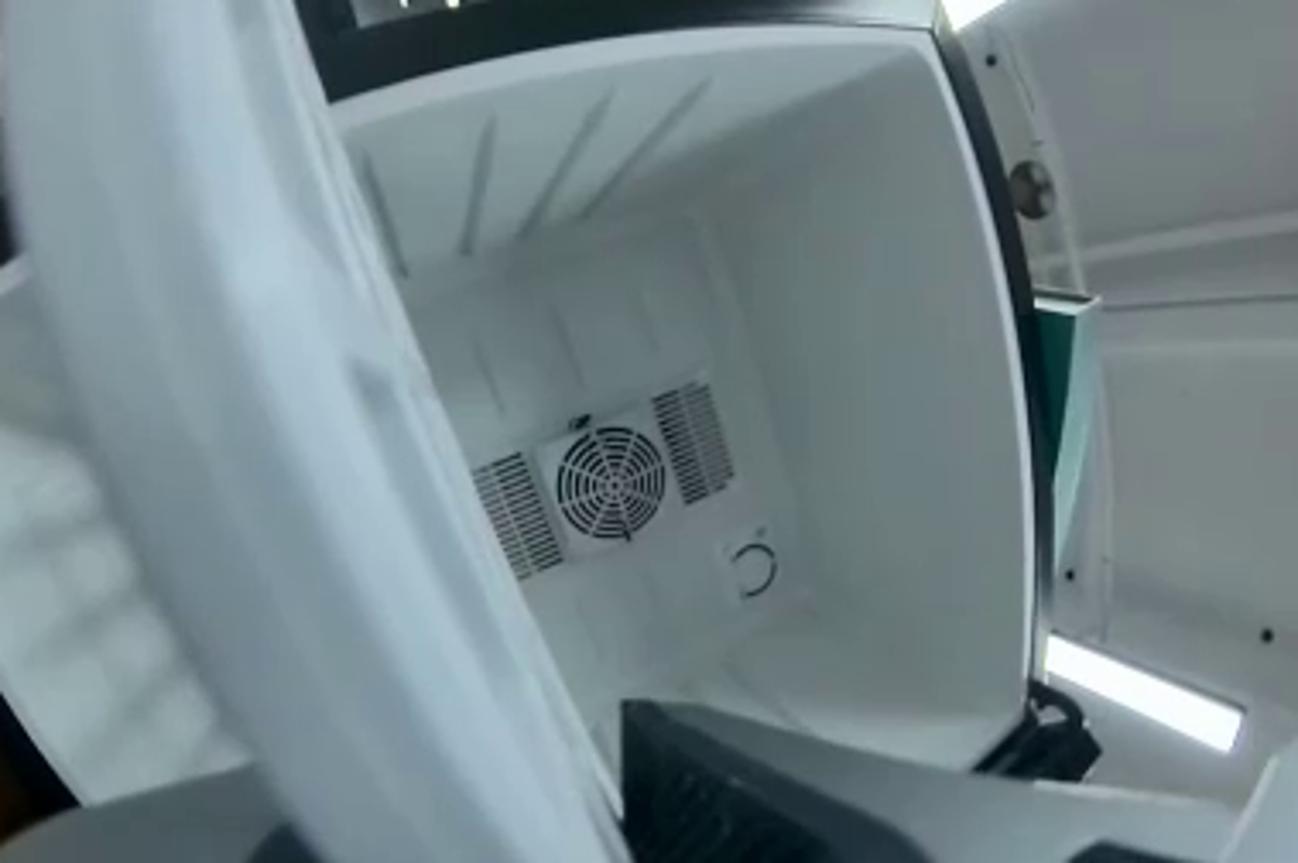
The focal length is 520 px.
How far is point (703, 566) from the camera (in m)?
0.392
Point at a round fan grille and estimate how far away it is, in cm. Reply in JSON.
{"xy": [614, 467], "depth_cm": 35.4}
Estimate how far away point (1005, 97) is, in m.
1.701
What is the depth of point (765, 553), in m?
0.404
